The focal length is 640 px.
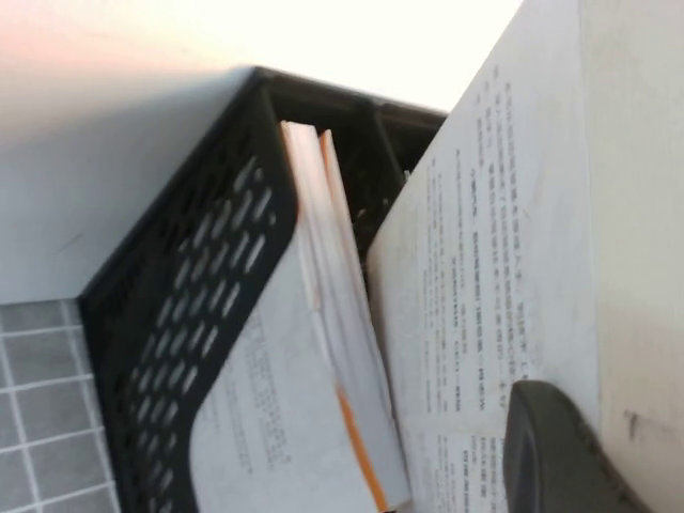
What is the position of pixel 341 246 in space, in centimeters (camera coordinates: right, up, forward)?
(0.2, 0.9, 29.7)

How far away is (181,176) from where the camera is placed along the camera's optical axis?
0.393 meters

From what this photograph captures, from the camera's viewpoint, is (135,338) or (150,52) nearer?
(150,52)

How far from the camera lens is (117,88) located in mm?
329

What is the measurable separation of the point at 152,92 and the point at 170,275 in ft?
0.380

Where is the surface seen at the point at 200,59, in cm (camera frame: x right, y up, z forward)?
(-6.9, 10.4, 32.6)

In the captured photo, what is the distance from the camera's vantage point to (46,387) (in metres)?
0.493

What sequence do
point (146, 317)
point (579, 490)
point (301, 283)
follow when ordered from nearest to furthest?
point (579, 490), point (301, 283), point (146, 317)

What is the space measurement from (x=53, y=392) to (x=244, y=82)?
0.295m

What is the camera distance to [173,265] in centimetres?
39.9

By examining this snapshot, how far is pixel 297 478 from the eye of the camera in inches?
12.01

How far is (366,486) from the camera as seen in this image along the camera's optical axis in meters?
0.266

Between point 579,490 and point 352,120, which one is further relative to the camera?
point 352,120

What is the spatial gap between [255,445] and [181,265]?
12.1cm

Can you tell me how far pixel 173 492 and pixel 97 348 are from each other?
14.7 cm

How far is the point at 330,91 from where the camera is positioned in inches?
14.45

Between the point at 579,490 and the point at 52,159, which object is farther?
the point at 52,159

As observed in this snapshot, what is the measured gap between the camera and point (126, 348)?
1.502 feet

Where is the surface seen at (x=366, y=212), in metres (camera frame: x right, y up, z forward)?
(0.017, 0.032, 0.382)

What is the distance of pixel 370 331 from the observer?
0.288 metres

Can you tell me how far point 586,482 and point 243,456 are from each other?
28.8cm

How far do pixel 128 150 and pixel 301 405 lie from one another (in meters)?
0.183

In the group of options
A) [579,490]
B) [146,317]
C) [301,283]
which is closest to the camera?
[579,490]
